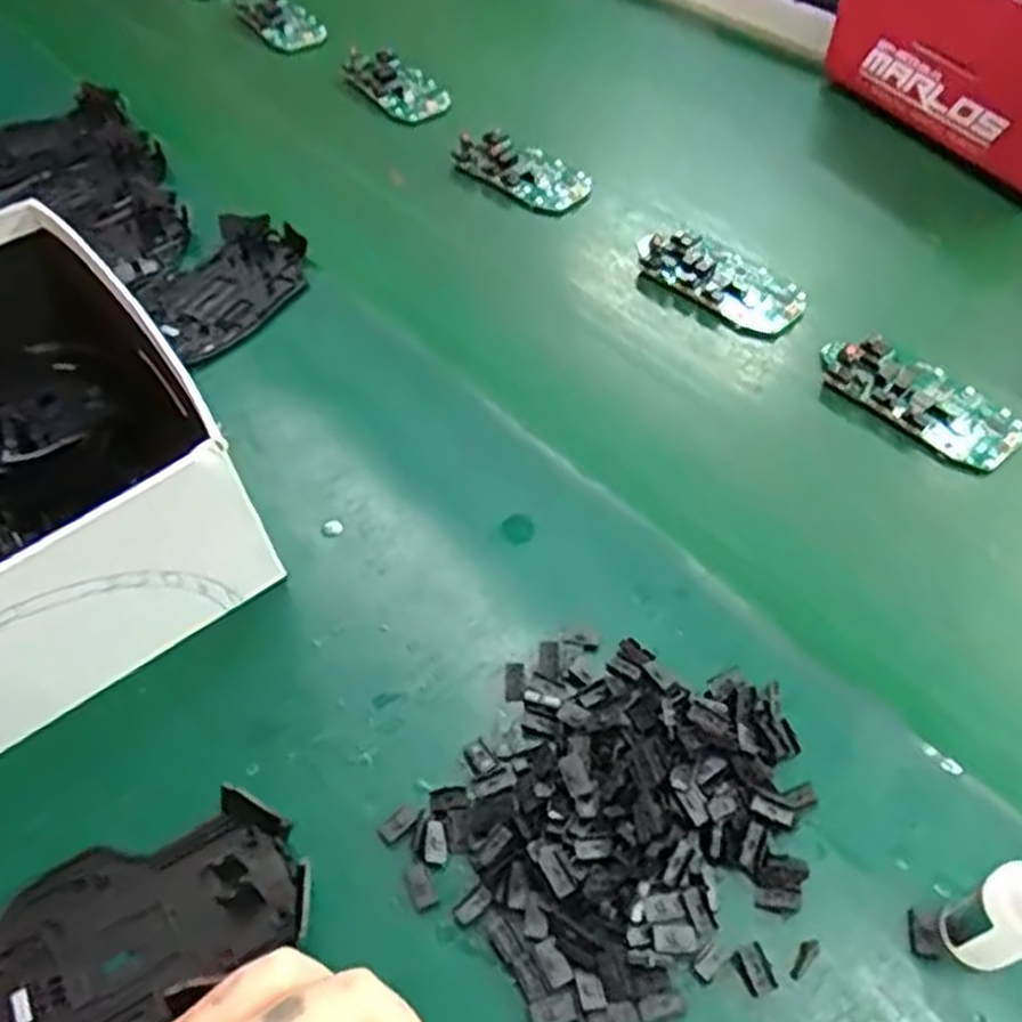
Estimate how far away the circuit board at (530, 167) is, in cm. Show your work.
Edge pixels: (457, 141), (584, 202)
Physical size ≈ 8.9 cm
Size in pixels = √((584 − 457)² + (202 − 141)²) = 141 px
Focal length ≈ 880 px
Distance = focal length × physical size ÷ size in pixels = 880 × 8.9 ÷ 141 = 55.5 cm
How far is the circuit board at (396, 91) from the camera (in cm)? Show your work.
Edge pixels: (350, 49), (440, 115)
Physical size ≈ 8.0 cm
Size in pixels = √((440 − 350)² + (115 − 49)²) = 112 px
Distance = focal length × physical size ÷ size in pixels = 880 × 8.0 ÷ 112 = 62.9 cm
